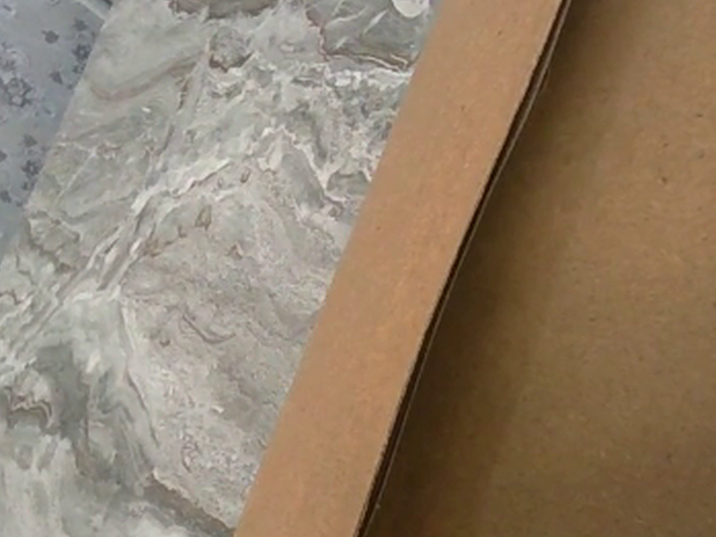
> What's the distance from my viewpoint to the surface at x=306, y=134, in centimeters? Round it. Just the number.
43
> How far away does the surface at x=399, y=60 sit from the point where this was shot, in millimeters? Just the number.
405
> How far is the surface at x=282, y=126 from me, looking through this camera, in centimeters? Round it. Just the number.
44
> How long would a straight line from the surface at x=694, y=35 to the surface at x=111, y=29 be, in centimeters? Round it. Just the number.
61
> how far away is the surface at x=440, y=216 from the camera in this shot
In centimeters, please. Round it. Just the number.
10
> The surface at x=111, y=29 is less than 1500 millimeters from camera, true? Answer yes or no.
yes
